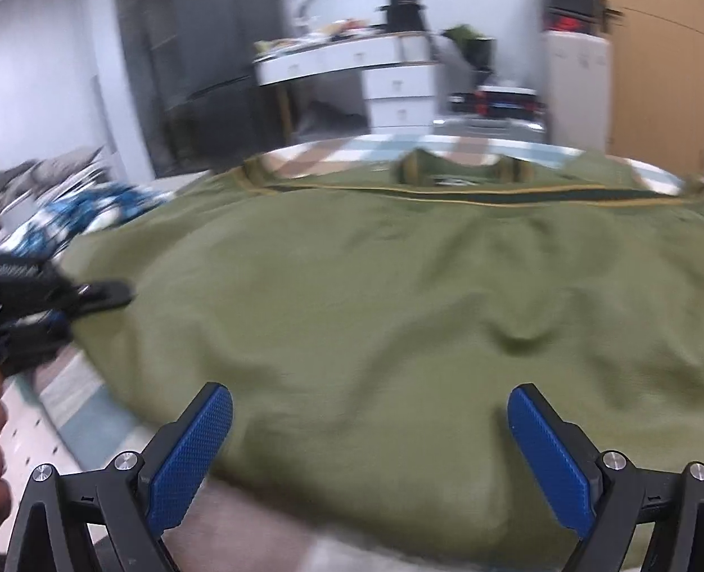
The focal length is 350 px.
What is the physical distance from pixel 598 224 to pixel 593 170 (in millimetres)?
116

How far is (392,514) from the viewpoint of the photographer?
9.2 centimetres

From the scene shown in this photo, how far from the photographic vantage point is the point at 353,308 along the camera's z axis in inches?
6.42

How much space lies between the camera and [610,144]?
1.398 m

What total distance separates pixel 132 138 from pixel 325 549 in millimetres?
2690

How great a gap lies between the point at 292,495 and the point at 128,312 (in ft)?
0.498

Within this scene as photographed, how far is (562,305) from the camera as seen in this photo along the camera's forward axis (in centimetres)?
13.2

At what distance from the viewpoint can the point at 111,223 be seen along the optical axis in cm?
29.6

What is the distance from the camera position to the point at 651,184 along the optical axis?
1.093 feet

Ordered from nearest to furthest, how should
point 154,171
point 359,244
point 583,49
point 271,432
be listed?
point 271,432, point 359,244, point 583,49, point 154,171

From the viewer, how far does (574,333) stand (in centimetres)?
12.1

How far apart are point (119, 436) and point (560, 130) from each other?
157.8 centimetres

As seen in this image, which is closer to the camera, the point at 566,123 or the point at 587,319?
the point at 587,319

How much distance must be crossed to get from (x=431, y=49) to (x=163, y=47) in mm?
1613

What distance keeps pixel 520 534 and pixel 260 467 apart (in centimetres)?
9.2

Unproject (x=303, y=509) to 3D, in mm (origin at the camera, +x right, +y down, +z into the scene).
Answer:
(-19, 84, 111)

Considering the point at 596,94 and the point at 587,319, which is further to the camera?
the point at 596,94

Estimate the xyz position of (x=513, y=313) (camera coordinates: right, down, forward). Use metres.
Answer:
(0.070, 0.012, 0.141)

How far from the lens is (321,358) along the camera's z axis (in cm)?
14.0

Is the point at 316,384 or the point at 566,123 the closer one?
the point at 316,384

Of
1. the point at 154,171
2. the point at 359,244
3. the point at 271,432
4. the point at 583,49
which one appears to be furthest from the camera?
the point at 154,171

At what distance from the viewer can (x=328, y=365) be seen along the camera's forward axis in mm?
135

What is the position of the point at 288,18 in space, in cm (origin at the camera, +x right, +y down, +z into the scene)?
(-40.9, -159.7, 161.1)
